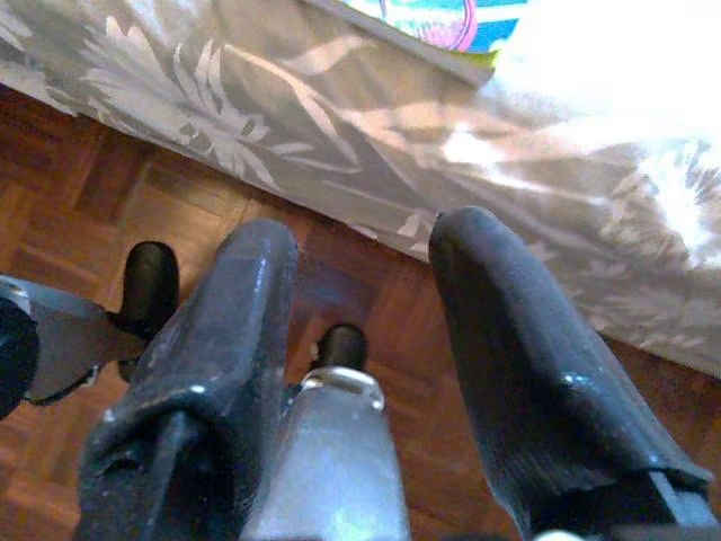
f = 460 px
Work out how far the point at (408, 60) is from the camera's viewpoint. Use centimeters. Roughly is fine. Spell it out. twenty-four centimetres
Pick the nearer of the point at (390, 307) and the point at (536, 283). the point at (536, 283)
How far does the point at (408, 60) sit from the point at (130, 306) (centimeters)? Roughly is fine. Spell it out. forty-nine centimetres
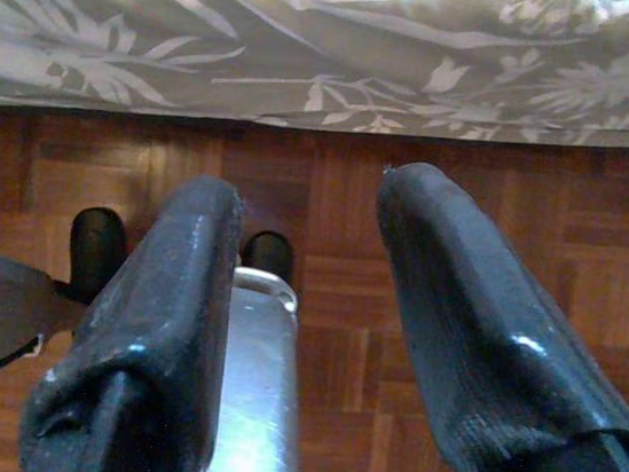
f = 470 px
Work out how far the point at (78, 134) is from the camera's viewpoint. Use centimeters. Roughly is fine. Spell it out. sixty-six centimetres
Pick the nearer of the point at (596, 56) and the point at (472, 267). the point at (472, 267)
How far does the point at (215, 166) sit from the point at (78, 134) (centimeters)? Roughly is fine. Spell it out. twenty-one centimetres
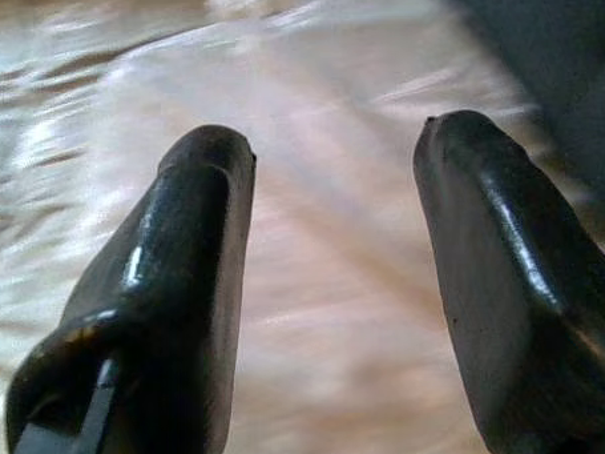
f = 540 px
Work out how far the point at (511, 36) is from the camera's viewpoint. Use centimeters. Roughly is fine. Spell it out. forty-one centimetres
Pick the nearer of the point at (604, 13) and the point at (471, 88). the point at (604, 13)
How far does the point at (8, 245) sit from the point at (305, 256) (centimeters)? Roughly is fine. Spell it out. thirty-seven centimetres
